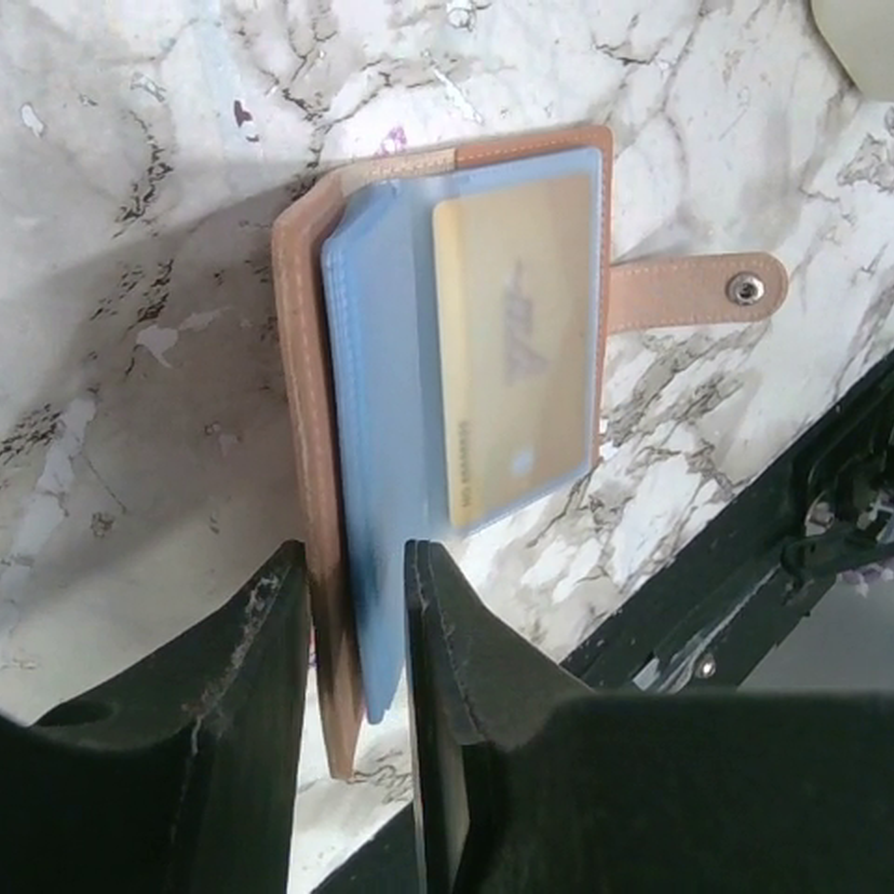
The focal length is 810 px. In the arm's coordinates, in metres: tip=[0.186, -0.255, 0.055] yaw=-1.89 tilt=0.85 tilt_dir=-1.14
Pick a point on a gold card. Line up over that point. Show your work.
Gold card: pixel (513, 233)
Where the gripper would land: (363, 558)
Error right in the picture ≈ 0.067 m
Error up in the picture ≈ 0.054 m
Picture right, in the arm's axes = (cos(yaw), sin(yaw)) = (cos(-1.89), sin(-1.89)) = (-0.314, -0.949)
Picture up, in the arm's axes = (-sin(yaw), cos(yaw)) = (0.949, -0.314)
Move = error right × picture right + error up × picture up = 0.067 × (-0.314, -0.949) + 0.054 × (0.949, -0.314) = (0.030, -0.081) m
Target = tip + move = (0.186, -0.255) + (0.030, -0.081) = (0.216, -0.336) m
Length of the move = √(0.030² + (-0.081)²) = 0.086 m
Lined up already (within 0.02 m)? 0.086 ≥ 0.02, so no
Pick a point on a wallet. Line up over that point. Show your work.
Wallet: pixel (693, 289)
Where the gripper would land: (363, 558)
Error right in the picture ≈ 0.145 m
Error up in the picture ≈ 0.035 m
Picture right, in the arm's axes = (cos(yaw), sin(yaw)) = (cos(-1.89), sin(-1.89)) = (-0.314, -0.949)
Picture up, in the arm's axes = (-sin(yaw), cos(yaw)) = (0.949, -0.314)
Move = error right × picture right + error up × picture up = 0.145 × (-0.314, -0.949) + 0.035 × (0.949, -0.314) = (-0.012, -0.149) m
Target = tip + move = (0.186, -0.255) + (-0.012, -0.149) = (0.174, -0.404) m
Length of the move = √((-0.012)² + (-0.149)²) = 0.149 m
Lined up already (within 0.02 m)? 0.149 ≥ 0.02, so no
